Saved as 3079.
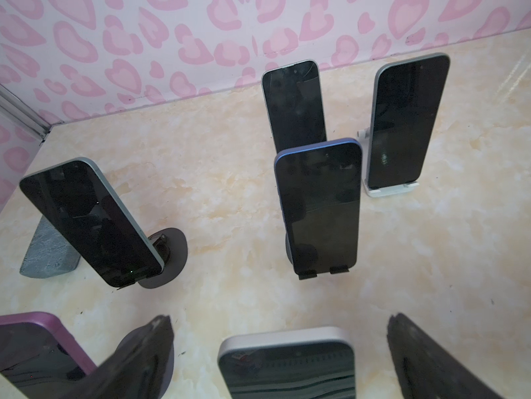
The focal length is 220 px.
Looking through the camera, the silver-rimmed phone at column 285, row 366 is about 11.4cm away.
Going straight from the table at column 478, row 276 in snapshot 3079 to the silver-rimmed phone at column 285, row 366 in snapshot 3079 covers 26.6cm.
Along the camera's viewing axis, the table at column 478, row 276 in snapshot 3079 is 24.2cm out.
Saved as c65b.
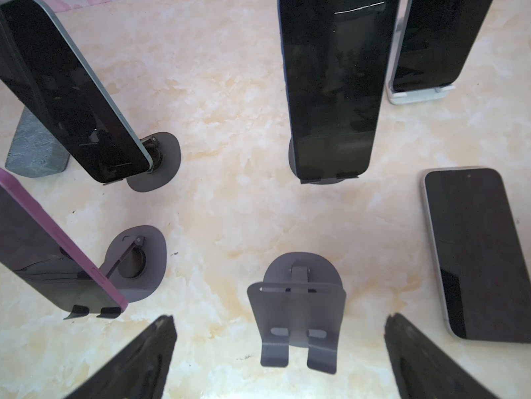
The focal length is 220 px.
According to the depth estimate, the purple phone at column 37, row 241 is 16.5cm from the camera.
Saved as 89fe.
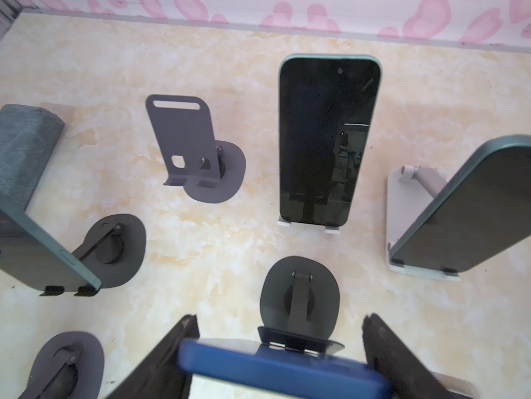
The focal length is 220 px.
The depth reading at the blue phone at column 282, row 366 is 6.4cm.
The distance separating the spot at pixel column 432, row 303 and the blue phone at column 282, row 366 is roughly 23.3cm.
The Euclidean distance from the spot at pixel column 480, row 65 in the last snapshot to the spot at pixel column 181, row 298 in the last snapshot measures 47.9cm.
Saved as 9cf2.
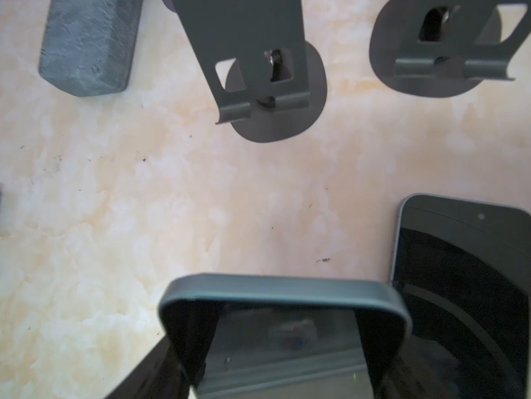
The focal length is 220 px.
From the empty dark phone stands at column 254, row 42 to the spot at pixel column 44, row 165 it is 24.8cm.
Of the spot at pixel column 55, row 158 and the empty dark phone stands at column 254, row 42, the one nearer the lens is the empty dark phone stands at column 254, row 42.
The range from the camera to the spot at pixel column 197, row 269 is 17.4cm.
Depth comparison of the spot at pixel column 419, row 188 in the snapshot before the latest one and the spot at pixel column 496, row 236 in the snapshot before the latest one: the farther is the spot at pixel column 419, row 188 in the snapshot before the latest one.
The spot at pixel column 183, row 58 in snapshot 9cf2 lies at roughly 20.8cm from the camera.
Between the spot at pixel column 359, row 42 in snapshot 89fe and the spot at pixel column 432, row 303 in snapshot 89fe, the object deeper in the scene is the spot at pixel column 359, row 42 in snapshot 89fe.
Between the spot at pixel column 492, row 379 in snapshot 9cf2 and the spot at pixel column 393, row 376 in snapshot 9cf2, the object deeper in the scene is the spot at pixel column 492, row 379 in snapshot 9cf2.
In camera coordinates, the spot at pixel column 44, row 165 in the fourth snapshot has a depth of 23.2cm.
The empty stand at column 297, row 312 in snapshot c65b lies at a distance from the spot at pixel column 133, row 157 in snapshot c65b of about 22.3cm.
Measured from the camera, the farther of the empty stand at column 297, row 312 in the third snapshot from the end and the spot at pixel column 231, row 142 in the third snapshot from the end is the spot at pixel column 231, row 142 in the third snapshot from the end.
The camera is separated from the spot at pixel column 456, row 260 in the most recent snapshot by 12.7cm.
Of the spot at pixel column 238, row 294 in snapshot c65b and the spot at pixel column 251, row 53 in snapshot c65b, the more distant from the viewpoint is the spot at pixel column 251, row 53 in snapshot c65b.
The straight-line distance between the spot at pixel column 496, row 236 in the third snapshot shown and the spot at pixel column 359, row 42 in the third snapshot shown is 30.3cm.
